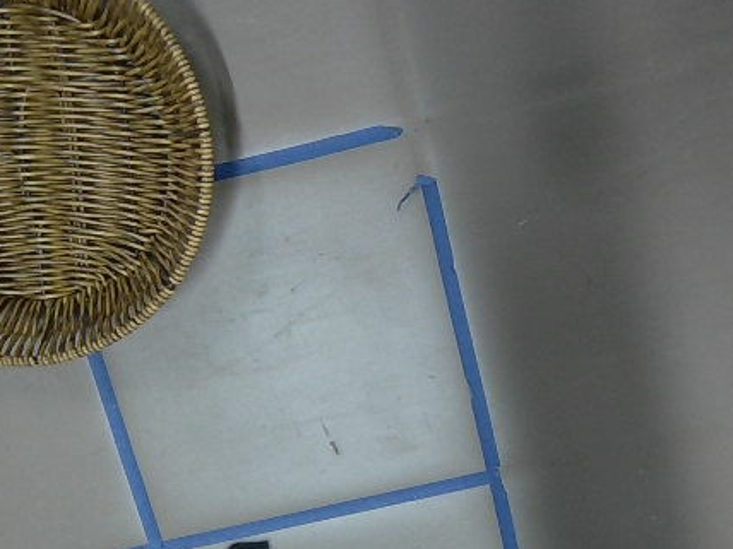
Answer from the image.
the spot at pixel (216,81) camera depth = 49.0 centimeters.
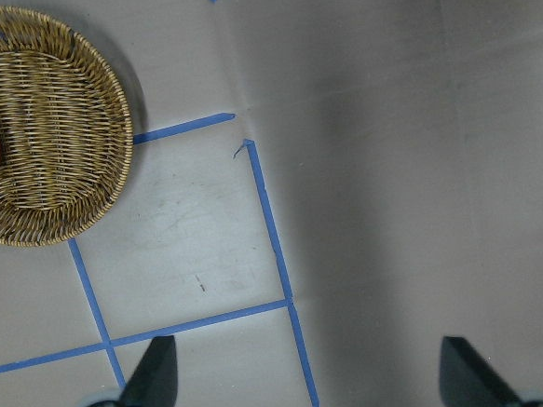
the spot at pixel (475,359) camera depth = 12.8 centimeters.
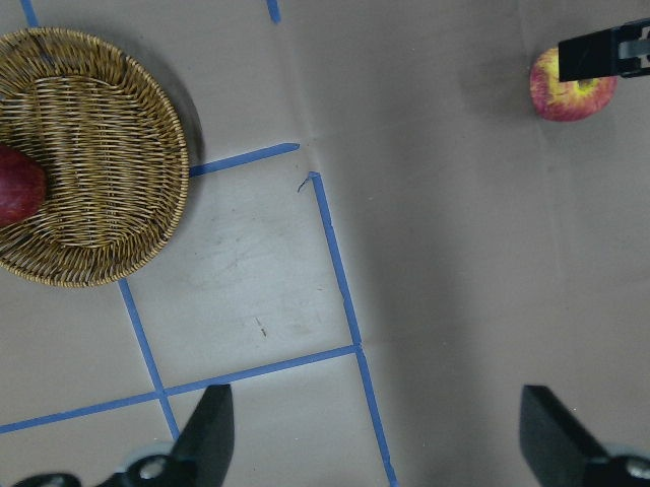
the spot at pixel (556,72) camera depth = 41.8 centimeters.
